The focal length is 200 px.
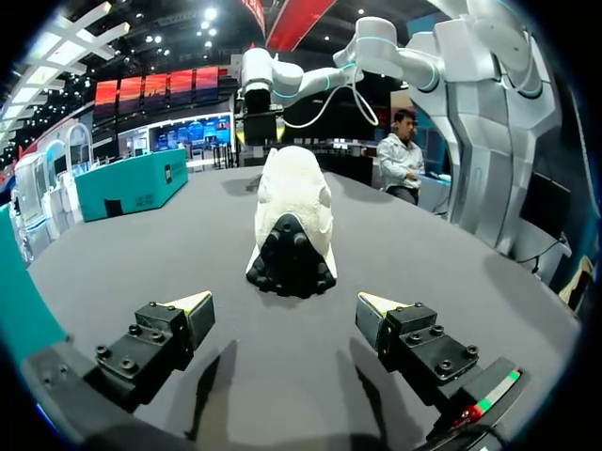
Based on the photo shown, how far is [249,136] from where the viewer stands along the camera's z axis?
488 mm

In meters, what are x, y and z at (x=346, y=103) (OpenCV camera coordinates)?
(0.855, -1.913, 2.669)

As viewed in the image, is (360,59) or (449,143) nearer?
(360,59)

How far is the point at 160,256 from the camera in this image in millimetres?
232

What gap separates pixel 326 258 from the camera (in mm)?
189

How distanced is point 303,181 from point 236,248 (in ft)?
0.493

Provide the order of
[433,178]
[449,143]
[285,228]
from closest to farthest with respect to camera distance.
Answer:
1. [285,228]
2. [449,143]
3. [433,178]

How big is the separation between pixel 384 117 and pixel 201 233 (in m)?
5.229

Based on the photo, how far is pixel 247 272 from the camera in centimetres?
19.2

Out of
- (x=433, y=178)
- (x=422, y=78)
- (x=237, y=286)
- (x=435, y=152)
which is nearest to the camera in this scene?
(x=237, y=286)

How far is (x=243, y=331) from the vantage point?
0.138 metres

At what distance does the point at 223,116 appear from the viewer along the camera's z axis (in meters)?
4.732

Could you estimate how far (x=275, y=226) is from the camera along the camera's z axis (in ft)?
0.489

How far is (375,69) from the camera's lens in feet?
1.307

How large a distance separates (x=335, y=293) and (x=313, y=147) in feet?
9.700

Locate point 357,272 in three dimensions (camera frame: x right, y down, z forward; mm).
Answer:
(72, 53, 207)

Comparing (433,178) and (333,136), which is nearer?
(433,178)

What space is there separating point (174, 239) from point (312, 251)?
239 mm

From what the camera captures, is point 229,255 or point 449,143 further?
point 449,143

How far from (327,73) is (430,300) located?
826 millimetres

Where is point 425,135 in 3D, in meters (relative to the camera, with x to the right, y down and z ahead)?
(1.574, -1.047, 1.803)

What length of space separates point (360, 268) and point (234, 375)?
170 millimetres

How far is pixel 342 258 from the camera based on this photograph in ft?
0.766
